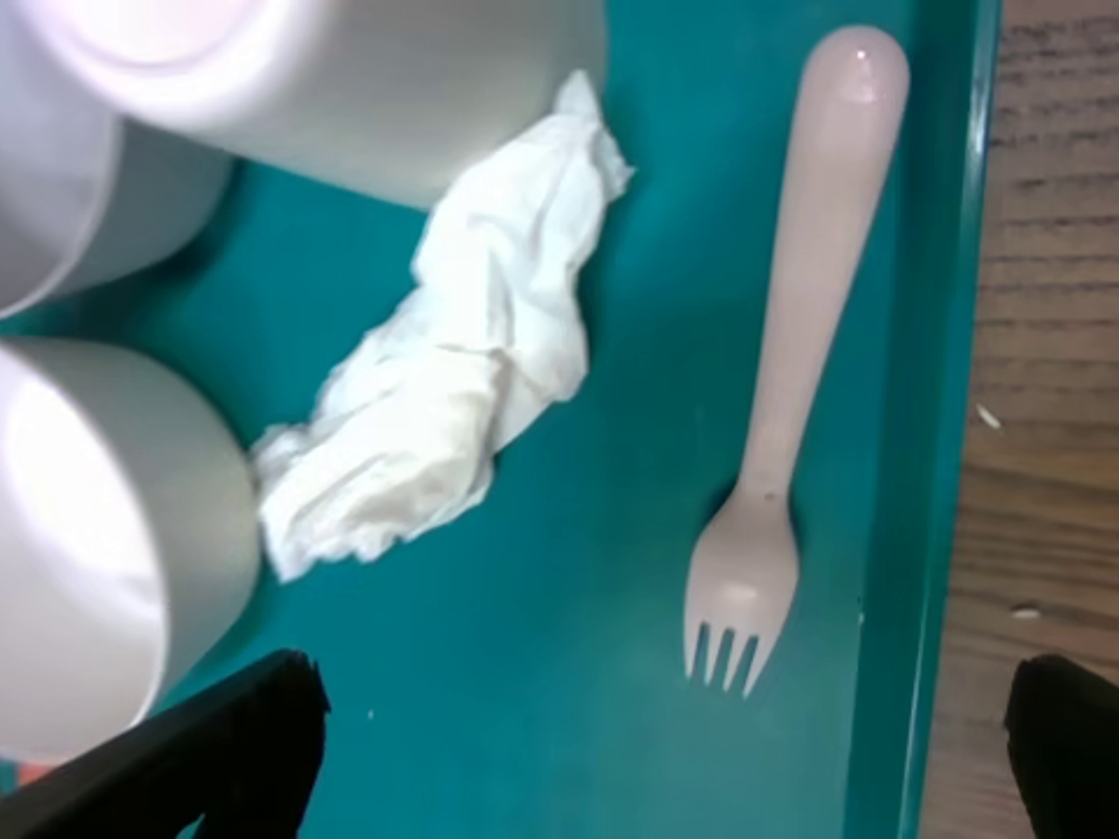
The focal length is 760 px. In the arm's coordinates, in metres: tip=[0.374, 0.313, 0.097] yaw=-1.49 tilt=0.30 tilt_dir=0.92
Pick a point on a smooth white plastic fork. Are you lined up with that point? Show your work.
Smooth white plastic fork: at (854, 80)
Spot straight below the gripper: (749, 481)
Gap right in the picture: about 0.019 m
Gap up in the picture: about 0.088 m
Picture right, in the arm's axes = (cos(yaw), sin(yaw)) = (cos(-1.49), sin(-1.49)) = (0.081, -0.997)
Picture up, in the arm's axes = (-sin(yaw), cos(yaw)) = (0.997, 0.081)
Move = gap right * picture right + gap up * picture up = 0.019 * (0.081, -0.997) + 0.088 * (0.997, 0.081) = (0.089, -0.012) m
New position = tip + move = (0.374, 0.313) + (0.089, -0.012) = (0.463, 0.301) m
Distance to move = sqrt(0.089^2 + (-0.012)^2) = 0.090 m
Lined up (within 0.02 m)? 0.090 >= 0.02, so no
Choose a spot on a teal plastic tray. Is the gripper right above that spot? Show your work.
Teal plastic tray: at (523, 723)
Spot straight below the gripper: (749, 481)
Gap right in the picture: about -0.064 m
Gap up in the picture: about -0.080 m
Picture right, in the arm's axes = (cos(yaw), sin(yaw)) = (cos(-1.49), sin(-1.49)) = (0.081, -0.997)
Picture up, in the arm's axes = (-sin(yaw), cos(yaw)) = (0.997, 0.081)
Move = gap right * picture right + gap up * picture up = -0.064 * (0.081, -0.997) + (-0.080) * (0.997, 0.081) = (-0.085, 0.057) m
New position = tip + move = (0.374, 0.313) + (-0.085, 0.057) = (0.289, 0.370) m
Distance to move = sqrt((-0.085)^2 + 0.057^2) = 0.102 m
Lined up (within 0.02 m)? 0.102 >= 0.02, so no
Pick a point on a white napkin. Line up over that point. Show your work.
White napkin: at (462, 369)
Spot straight below the gripper: (749, 481)
Gap right in the picture: about -0.067 m
Gap up in the picture: about 0.026 m
Picture right, in the arm's axes = (cos(yaw), sin(yaw)) = (cos(-1.49), sin(-1.49)) = (0.081, -0.997)
Picture up, in the arm's axes = (-sin(yaw), cos(yaw)) = (0.997, 0.081)
Move = gap right * picture right + gap up * picture up = -0.067 * (0.081, -0.997) + 0.026 * (0.997, 0.081) = (0.020, 0.069) m
New position = tip + move = (0.374, 0.313) + (0.020, 0.069) = (0.394, 0.382) m
Distance to move = sqrt(0.020^2 + 0.069^2) = 0.072 m
Lined up before moving (within 0.02 m)? 0.072 >= 0.02, so no
